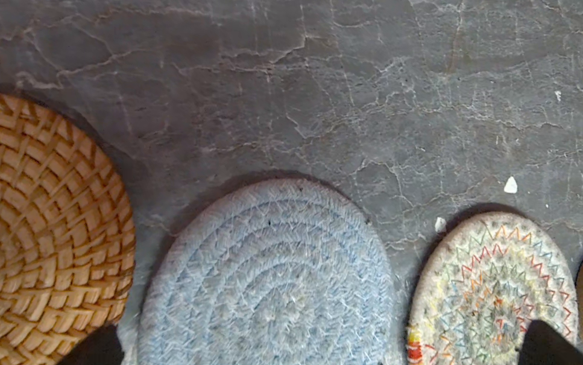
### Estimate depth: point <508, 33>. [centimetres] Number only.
20.6

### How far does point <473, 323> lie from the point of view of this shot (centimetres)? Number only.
20.3

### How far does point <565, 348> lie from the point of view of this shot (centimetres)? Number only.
8.3

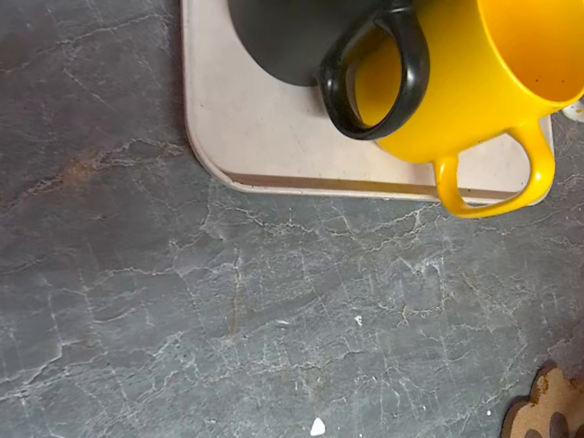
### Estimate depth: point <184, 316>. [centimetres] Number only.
22.6

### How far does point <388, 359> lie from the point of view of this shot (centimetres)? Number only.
27.3

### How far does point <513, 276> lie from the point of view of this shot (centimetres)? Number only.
33.1

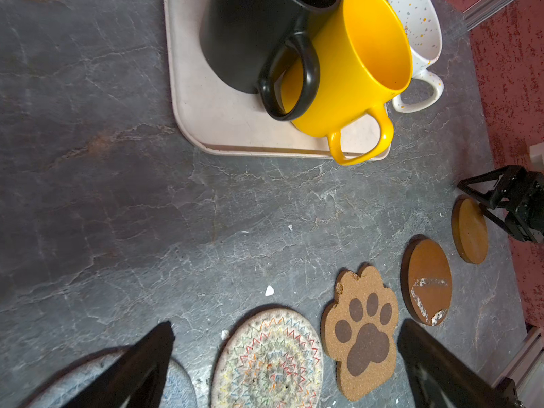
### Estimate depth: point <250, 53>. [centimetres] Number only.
17.8

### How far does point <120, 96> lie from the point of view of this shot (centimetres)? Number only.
17.9

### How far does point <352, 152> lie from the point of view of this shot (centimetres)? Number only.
28.2

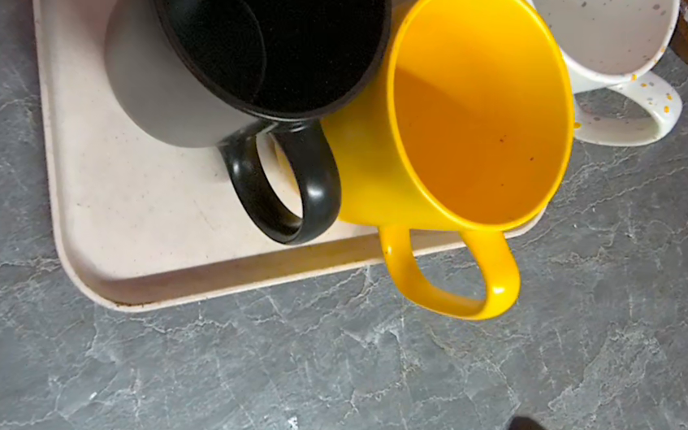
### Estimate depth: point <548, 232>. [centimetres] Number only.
36.0

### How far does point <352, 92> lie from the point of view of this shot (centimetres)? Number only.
17.2

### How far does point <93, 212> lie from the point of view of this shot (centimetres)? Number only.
22.0

